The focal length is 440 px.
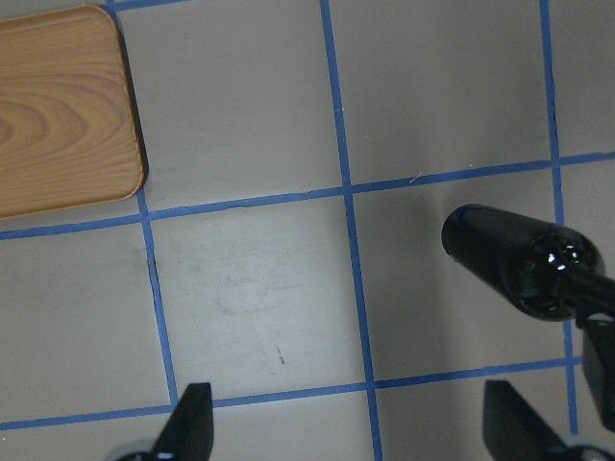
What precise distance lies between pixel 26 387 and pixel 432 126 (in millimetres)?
584

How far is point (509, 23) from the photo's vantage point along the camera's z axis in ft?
1.625

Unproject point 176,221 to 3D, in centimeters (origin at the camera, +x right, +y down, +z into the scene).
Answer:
(-15.9, -1.0, 52.3)

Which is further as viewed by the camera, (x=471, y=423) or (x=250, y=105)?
(x=471, y=423)

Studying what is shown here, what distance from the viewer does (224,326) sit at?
0.535 meters

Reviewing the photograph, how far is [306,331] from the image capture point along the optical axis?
0.534 meters

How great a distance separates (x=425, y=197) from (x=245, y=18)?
288mm

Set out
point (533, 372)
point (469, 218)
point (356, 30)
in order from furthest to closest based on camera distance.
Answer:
point (533, 372), point (356, 30), point (469, 218)

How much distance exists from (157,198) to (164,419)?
27.2 centimetres

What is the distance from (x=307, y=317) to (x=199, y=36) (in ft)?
1.139

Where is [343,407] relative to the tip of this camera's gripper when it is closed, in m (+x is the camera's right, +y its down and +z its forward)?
(0.027, 0.159, 0.382)

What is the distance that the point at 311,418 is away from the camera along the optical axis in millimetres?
544

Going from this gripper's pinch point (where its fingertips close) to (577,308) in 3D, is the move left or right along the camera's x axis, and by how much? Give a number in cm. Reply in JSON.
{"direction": "right", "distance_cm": 15.8}

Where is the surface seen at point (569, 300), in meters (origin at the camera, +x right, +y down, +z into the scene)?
(0.171, 0.047, 0.294)

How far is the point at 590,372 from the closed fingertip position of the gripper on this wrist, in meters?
0.145

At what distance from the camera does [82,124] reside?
51.1 cm

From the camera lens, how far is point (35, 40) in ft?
1.650

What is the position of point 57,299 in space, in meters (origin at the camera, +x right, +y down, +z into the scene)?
(-0.307, 0.084, 0.535)

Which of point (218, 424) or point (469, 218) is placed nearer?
point (469, 218)

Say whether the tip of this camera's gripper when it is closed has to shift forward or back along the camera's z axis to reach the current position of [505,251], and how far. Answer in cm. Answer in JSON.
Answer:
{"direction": "forward", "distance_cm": 18.3}

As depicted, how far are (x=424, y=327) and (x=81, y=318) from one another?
413 millimetres

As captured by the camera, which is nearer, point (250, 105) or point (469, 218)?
point (469, 218)

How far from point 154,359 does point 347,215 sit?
292mm

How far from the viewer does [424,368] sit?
536mm

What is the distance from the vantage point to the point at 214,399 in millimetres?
544

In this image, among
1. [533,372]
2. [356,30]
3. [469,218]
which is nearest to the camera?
[469,218]

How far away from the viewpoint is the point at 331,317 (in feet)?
1.744
